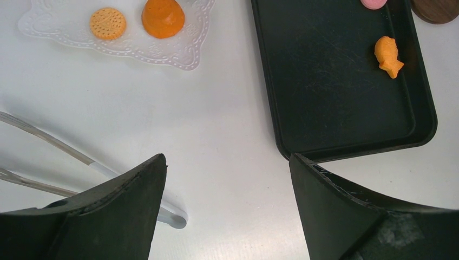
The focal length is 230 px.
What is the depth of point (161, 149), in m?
0.325
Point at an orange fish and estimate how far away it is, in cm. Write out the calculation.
Pixel: (386, 51)
Opposite edges: (381, 37), (395, 77)
Span in the image = √((395 − 381)² + (77 − 37)²) = 42 px
Actual span ≈ 6.4 cm
Depth = focal length × actual span / span in the image = 230 × 6.4 / 42 = 35.0 cm
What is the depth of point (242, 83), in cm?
34.5
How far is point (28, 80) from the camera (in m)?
0.322
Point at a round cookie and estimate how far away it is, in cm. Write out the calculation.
Pixel: (107, 21)
Opposite edges: (89, 23), (126, 23)
Span in the image = 126 − 89 = 37 px
Actual span ≈ 5.1 cm
Depth = focal length × actual span / span in the image = 230 × 5.1 / 37 = 31.7 cm
